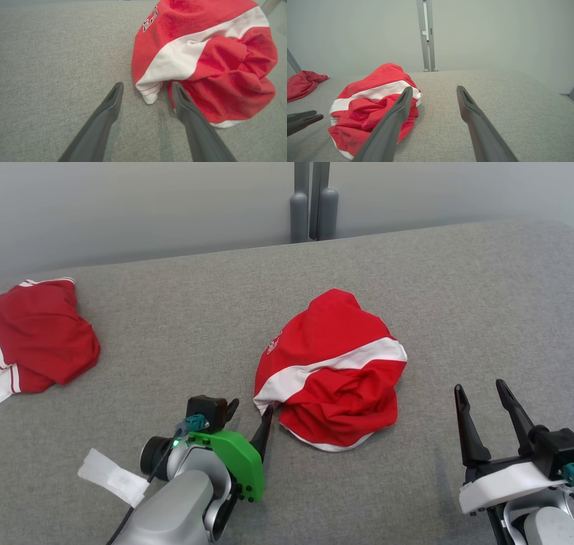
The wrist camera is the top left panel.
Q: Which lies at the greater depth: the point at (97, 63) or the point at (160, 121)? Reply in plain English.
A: In terms of distance to the camera, between the point at (97, 63) and the point at (160, 121) the larger belongs to the point at (97, 63).
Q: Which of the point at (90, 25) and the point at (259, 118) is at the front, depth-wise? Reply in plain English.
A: Looking at the point at (90, 25) and the point at (259, 118), the camera sits closer to the point at (259, 118).
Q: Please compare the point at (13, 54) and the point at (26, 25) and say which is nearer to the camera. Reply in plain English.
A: Depth-wise, of the point at (13, 54) and the point at (26, 25), the nearer is the point at (13, 54).
